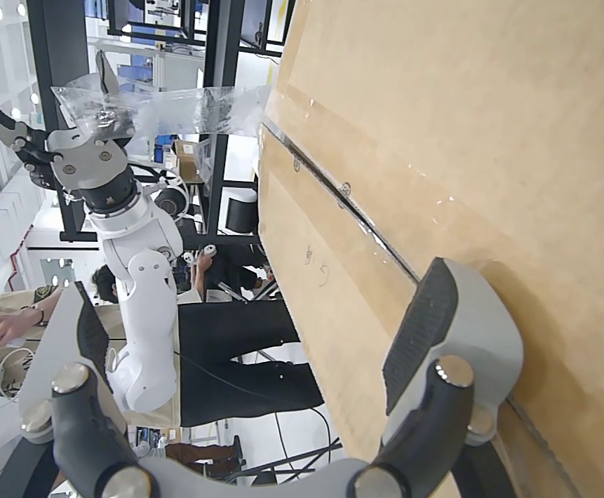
The distance between the lens and the surface at x=553, y=258 is 10.6 cm.
The distance between the lens and the surface at x=338, y=306 is 17.4 cm.
Looking through the camera, the surface at x=571, y=427 is about 9.1 cm away.
The scene depth at the surface at x=445, y=19 is 11.7 cm.
The distance between the camera and the surface at x=486, y=148 comes out to 10.4 cm.
In this image, the depth of the surface at x=406, y=417 is roughly 7.2 cm.
The 3D distance between the surface at x=571, y=427 and the surface at x=486, y=148 comes to 7.9 cm.
